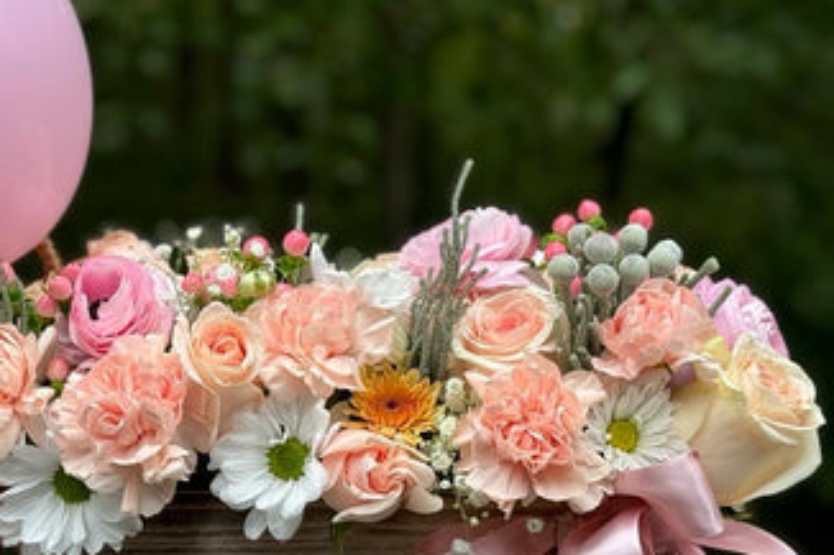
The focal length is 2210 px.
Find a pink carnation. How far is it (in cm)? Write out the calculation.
Pixel: (126, 423)
Opposite edges: (124, 338), (129, 512)
Span in the image = sqrt((129 - 124)^2 + (512 - 338)^2) = 174 px
Real span: about 6.7 cm
Distance = focal length * real span / span in the image = 2210 * 6.7 / 174 = 85.1 cm
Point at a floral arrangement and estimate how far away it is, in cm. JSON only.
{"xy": [341, 384], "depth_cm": 85.7}
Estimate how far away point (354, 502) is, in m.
0.856
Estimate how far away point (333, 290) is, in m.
0.861
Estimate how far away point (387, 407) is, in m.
0.874
